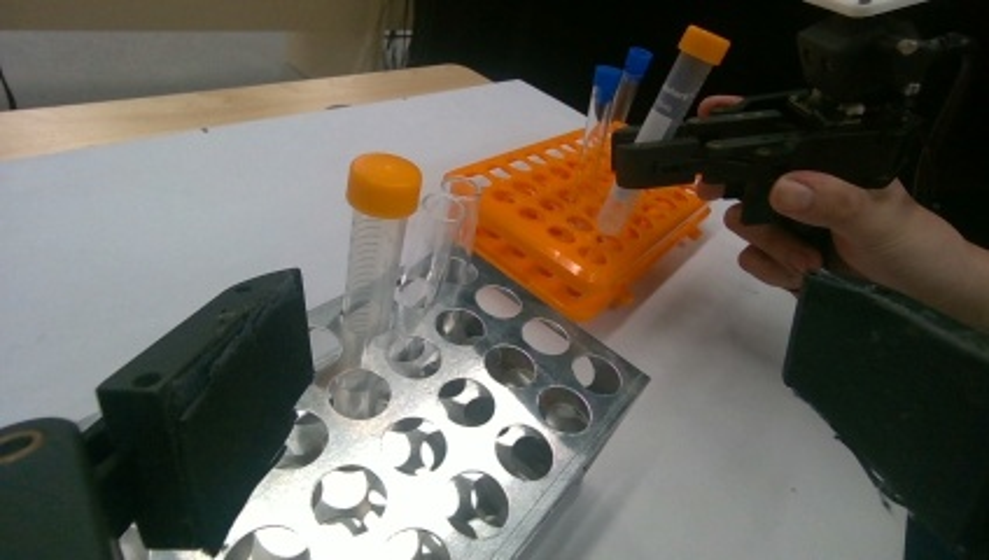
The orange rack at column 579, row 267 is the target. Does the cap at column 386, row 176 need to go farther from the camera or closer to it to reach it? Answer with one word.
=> farther
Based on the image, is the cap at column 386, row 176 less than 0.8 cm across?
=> No
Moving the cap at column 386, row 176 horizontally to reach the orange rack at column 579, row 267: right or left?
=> right
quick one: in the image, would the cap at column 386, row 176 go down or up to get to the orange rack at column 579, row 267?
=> down
